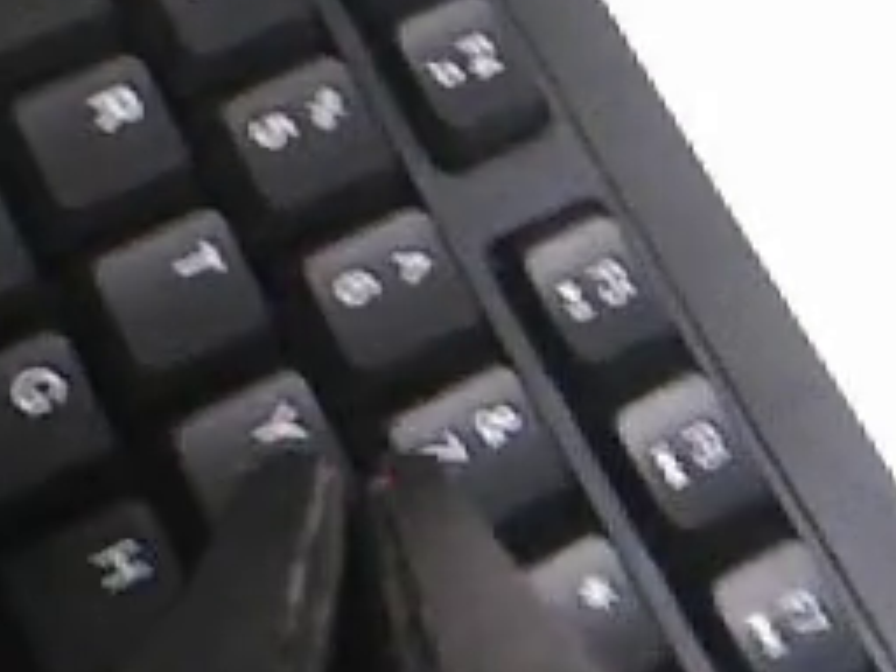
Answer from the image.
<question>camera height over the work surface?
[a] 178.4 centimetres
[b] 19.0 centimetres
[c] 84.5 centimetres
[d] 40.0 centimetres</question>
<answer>b</answer>
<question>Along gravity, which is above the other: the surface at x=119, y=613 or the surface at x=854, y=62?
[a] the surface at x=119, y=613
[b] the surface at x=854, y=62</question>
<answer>a</answer>
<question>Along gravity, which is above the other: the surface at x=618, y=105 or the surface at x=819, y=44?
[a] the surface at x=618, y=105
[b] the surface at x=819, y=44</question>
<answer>a</answer>
